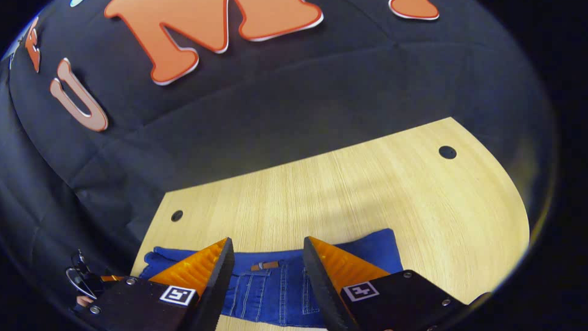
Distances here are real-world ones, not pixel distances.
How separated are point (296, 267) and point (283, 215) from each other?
157mm

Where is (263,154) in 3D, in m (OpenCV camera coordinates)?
(-0.086, -0.036, 0.546)

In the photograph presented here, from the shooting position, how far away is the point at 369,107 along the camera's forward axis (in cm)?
44.7

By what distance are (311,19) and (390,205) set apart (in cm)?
44.6

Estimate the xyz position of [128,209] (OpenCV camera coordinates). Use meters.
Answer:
(-0.695, 0.231, 0.590)

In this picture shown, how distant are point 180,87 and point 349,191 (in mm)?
468

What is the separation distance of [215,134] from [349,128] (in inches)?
13.97

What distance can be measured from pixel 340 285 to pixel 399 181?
1.359ft

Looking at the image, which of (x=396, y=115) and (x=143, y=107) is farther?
(x=396, y=115)

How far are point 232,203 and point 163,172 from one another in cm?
28.4

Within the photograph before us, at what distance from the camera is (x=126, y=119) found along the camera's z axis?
0.358 metres

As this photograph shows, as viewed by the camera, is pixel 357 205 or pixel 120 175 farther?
pixel 120 175

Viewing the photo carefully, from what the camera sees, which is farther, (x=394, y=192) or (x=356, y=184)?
(x=356, y=184)

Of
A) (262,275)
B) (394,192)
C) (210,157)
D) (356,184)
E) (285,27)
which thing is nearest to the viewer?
(285,27)

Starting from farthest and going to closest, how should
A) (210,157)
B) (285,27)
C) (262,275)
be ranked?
(210,157), (262,275), (285,27)

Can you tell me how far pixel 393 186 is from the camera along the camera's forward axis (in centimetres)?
42.3

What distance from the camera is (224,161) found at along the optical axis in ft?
1.808

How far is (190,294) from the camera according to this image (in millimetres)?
60

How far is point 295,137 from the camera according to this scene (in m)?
0.507

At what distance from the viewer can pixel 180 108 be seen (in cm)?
37.2

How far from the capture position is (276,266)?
0.342 m

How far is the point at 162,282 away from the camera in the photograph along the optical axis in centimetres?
7.0

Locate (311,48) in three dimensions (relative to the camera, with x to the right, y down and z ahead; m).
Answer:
(0.042, -0.247, 0.308)
